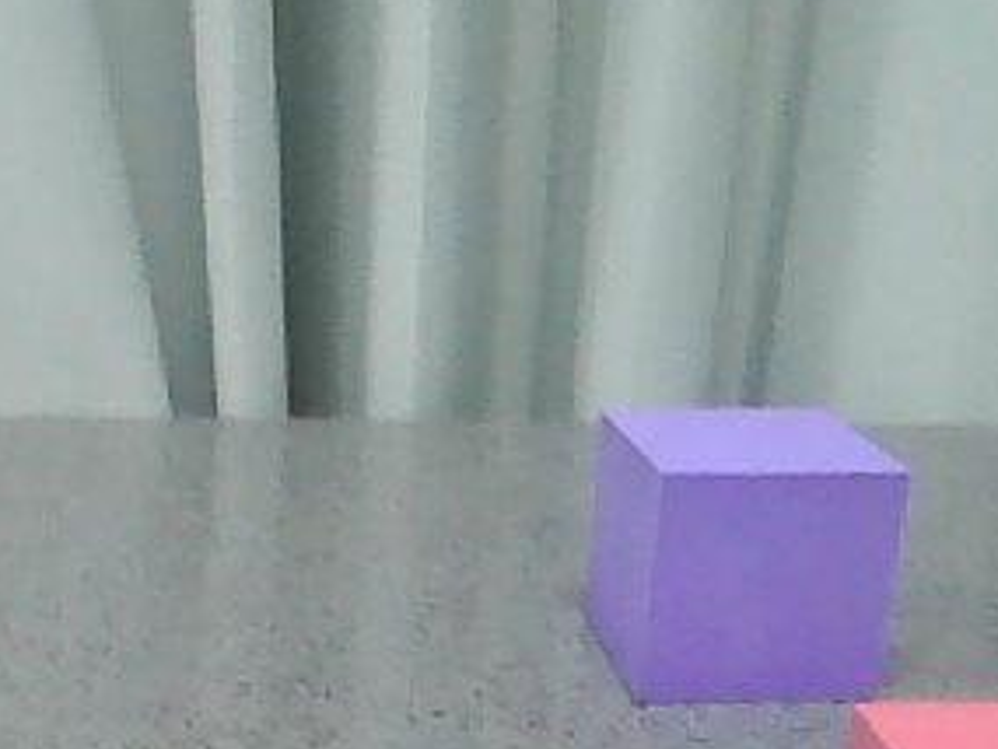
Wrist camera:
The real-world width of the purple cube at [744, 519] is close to 7.7 centimetres.
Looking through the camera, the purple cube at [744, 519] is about 40.2 centimetres away.
